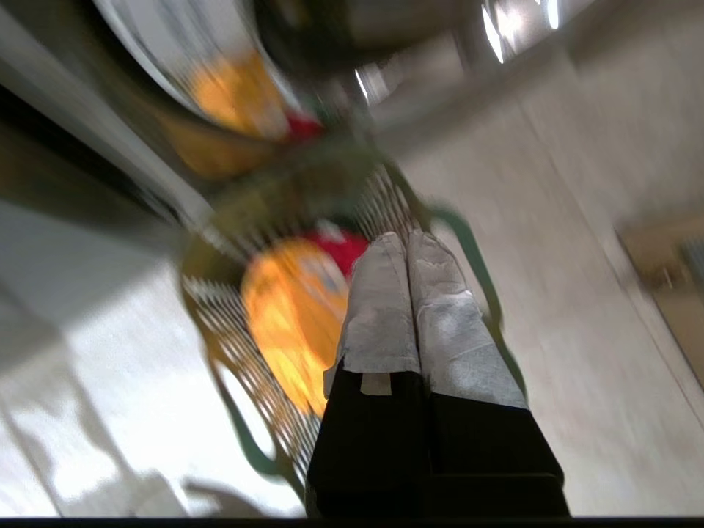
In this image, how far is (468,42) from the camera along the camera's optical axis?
1.443 feet

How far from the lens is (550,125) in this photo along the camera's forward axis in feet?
2.861

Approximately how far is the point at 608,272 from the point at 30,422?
3.327 feet

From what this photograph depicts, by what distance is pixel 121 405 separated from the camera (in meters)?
0.772

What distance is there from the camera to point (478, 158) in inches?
33.76

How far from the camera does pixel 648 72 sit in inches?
35.32

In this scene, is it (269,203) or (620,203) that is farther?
(620,203)

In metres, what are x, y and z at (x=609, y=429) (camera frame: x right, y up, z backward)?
(0.455, -0.293, -0.820)

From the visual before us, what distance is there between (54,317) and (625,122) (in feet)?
3.362

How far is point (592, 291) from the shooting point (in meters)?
0.841

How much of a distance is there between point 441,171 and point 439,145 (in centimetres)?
5.0

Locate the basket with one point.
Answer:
(474, 250)

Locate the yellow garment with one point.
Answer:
(290, 316)

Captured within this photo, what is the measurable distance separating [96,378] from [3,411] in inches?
5.90

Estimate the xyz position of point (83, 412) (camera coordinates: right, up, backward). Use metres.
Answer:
(-0.434, -0.240, -0.767)

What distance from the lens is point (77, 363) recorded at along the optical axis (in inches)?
30.54

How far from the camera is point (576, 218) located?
0.855m

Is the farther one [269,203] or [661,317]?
[661,317]
